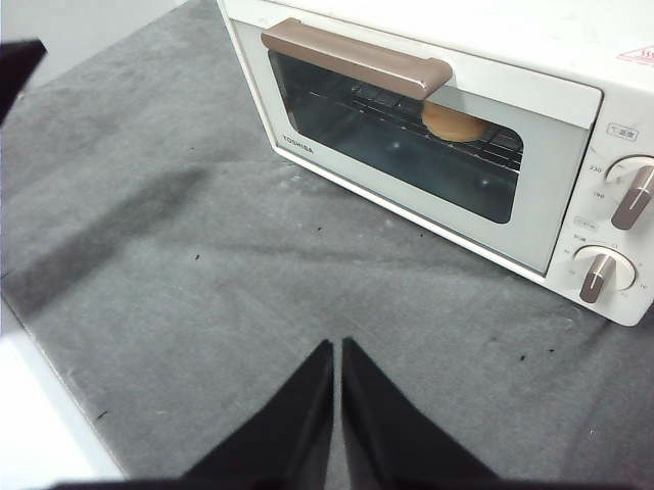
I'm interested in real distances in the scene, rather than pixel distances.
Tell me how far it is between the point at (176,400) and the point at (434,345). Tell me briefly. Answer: My estimate is 21.3 centimetres.
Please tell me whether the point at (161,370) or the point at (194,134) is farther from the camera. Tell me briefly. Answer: The point at (194,134) is more distant.
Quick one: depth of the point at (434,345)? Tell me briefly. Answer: Approximately 36.5 centimetres.
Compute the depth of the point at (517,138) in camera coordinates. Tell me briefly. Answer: 26.9 centimetres, roughly.
